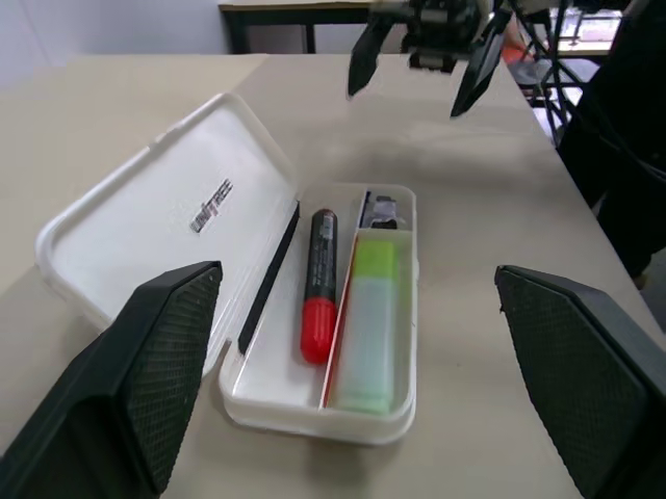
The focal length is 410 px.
Find the real distance, not the image one, between the mint-green highlighter and the red marker. [cm] A rough figure will do. Write numbers in words.
=> Four centimetres.
